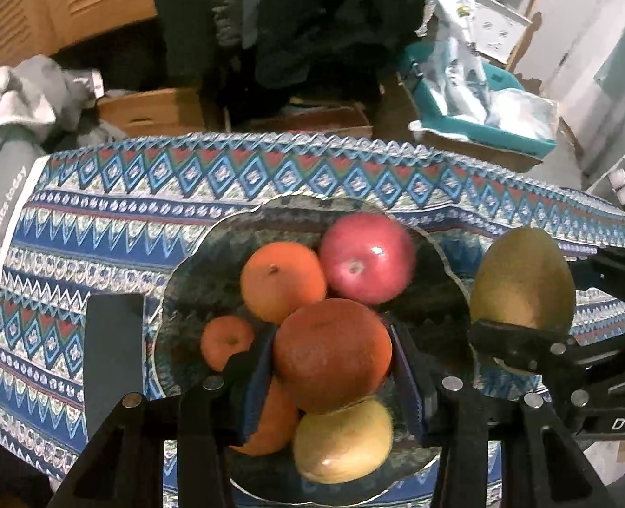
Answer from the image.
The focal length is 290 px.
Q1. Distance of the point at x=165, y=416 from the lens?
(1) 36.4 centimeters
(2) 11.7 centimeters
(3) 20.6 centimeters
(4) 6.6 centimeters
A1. (4)

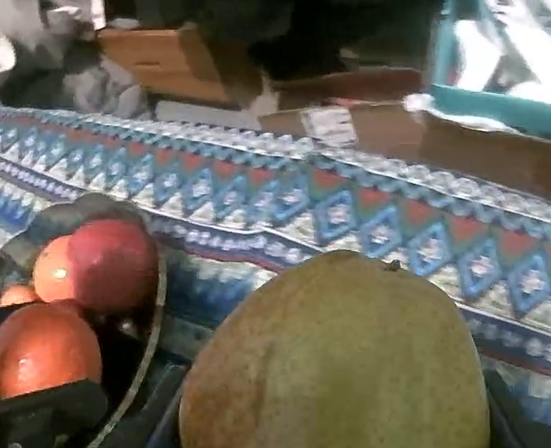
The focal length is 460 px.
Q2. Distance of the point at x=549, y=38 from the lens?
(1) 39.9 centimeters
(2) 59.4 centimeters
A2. (1)

